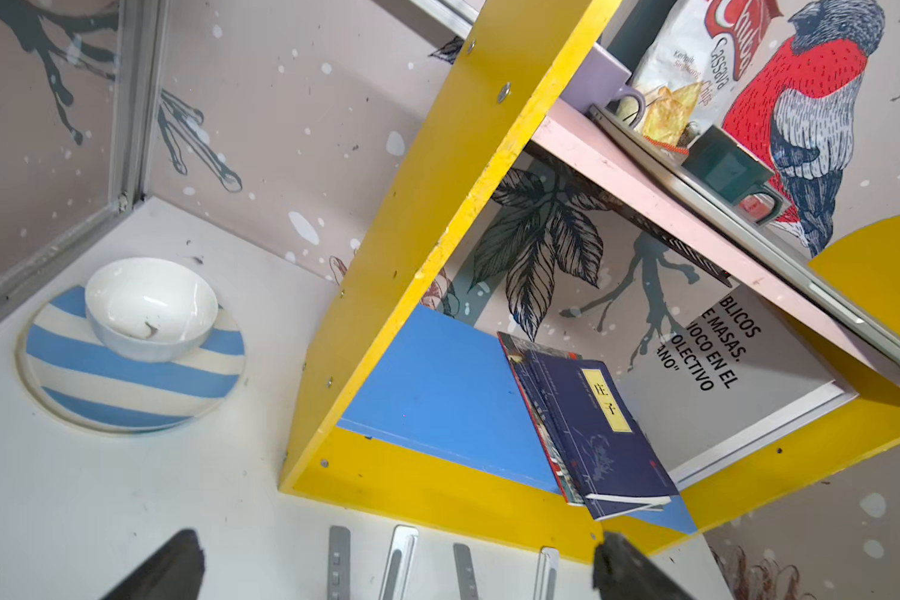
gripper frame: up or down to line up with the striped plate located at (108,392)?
Down.
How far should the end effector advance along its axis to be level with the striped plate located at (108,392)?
26.6 cm.
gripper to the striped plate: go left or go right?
Left.
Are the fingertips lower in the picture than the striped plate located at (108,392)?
Yes.
